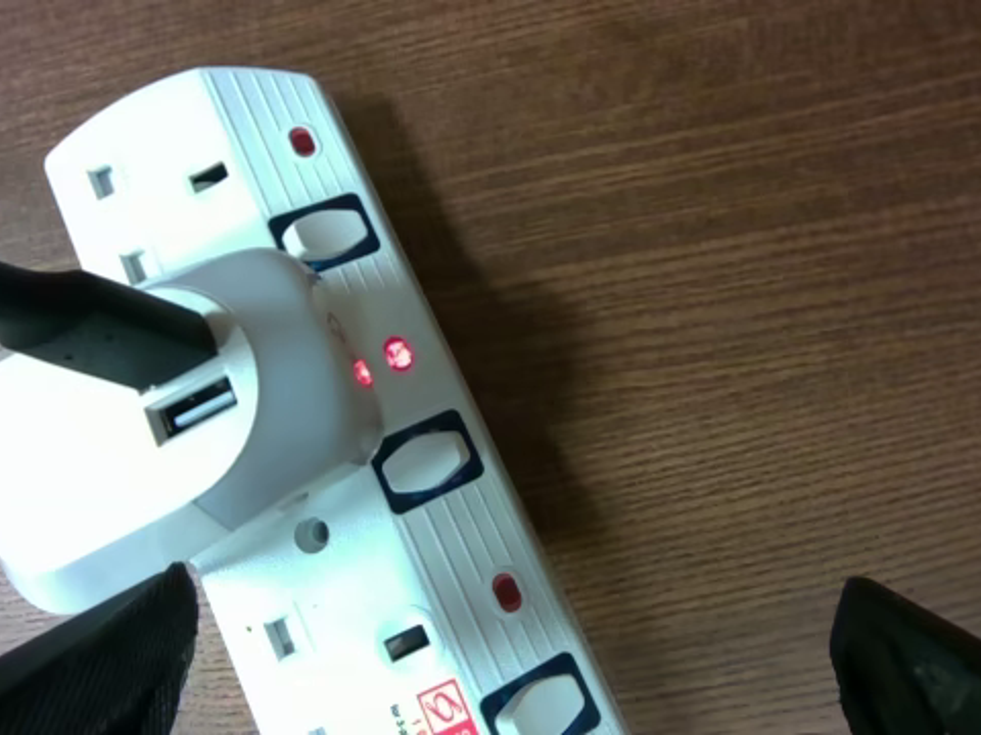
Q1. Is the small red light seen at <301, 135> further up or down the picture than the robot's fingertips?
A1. up

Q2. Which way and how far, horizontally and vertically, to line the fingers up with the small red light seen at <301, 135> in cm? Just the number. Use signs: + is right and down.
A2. (-4.9, -5.6)

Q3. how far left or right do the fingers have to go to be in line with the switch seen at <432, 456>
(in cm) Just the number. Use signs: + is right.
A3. -1.7

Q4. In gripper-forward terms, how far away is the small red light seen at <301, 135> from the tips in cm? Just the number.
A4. 8.6

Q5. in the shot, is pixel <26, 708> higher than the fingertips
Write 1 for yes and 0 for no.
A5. 0

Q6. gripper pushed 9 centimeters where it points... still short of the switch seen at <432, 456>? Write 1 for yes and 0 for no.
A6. 0

